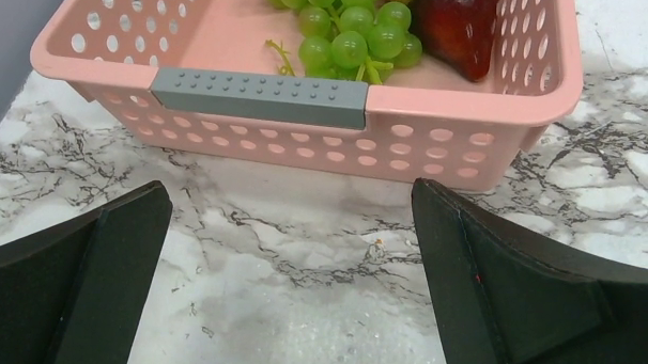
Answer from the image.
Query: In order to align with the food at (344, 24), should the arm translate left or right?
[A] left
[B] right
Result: B
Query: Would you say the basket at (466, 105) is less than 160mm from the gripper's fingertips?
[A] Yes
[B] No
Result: A
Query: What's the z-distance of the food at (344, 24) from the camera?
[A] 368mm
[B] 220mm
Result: B
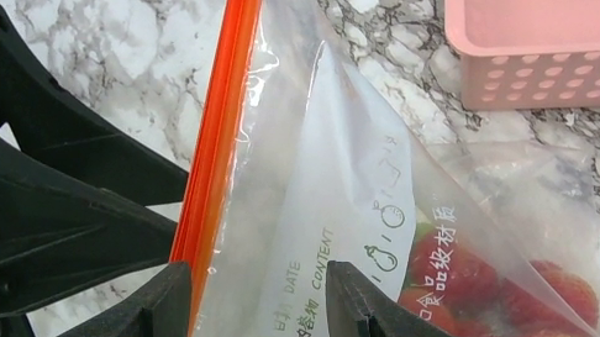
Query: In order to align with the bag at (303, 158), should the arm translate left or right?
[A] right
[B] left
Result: A
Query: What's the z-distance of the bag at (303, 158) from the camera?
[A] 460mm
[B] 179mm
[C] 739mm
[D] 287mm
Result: B
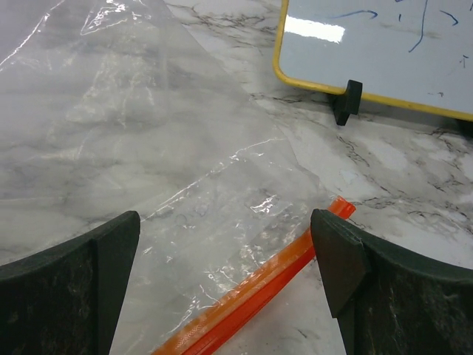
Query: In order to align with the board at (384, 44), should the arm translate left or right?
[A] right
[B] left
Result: A
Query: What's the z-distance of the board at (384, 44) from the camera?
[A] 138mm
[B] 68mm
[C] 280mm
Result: C
